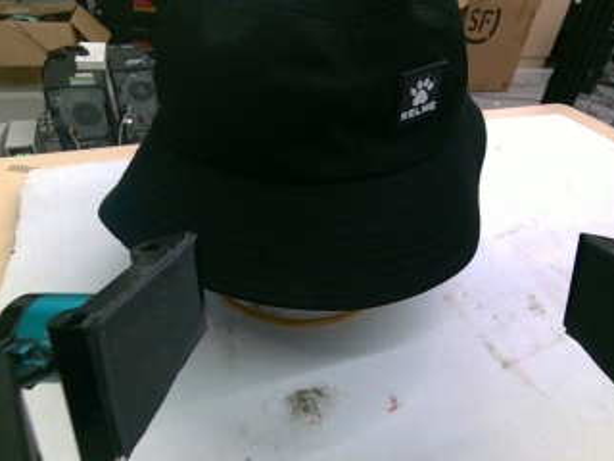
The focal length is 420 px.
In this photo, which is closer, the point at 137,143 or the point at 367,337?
the point at 367,337

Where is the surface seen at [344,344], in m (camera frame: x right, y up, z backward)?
(0.027, -0.082, -0.299)

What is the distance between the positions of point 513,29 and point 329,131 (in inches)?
112.91

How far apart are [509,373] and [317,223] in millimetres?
184

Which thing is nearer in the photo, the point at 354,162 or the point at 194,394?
the point at 354,162

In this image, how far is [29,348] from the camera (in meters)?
0.07

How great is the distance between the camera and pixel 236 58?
19.5cm

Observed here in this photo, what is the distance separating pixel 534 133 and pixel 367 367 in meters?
0.52

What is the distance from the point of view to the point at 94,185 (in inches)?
17.36

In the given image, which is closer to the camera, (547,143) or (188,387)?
(188,387)

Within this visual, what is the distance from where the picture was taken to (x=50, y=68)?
145.2 cm

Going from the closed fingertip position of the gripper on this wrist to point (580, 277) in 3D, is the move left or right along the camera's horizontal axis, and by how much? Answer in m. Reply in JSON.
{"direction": "right", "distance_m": 0.043}

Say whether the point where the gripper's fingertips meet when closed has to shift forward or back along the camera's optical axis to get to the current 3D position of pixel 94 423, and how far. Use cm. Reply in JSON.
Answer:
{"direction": "back", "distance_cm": 4.9}

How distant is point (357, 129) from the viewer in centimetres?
21.0

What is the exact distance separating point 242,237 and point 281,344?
10.7cm

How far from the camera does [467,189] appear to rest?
253 millimetres

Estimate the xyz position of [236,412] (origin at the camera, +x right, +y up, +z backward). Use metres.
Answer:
(-0.042, -0.111, -0.258)

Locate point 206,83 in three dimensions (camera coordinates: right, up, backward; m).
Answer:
(-0.048, 0.071, -0.205)

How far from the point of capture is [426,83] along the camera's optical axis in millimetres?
210

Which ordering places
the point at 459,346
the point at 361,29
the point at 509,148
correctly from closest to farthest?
the point at 361,29, the point at 459,346, the point at 509,148

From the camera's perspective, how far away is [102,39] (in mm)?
2407

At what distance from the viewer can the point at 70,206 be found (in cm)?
41.1

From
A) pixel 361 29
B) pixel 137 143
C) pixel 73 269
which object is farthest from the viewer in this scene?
pixel 137 143

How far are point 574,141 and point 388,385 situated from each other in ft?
1.80

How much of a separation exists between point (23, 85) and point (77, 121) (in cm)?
115.5

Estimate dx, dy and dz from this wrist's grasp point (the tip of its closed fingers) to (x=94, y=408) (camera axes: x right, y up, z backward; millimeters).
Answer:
(-50, -18, 50)

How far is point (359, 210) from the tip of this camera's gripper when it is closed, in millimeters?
115
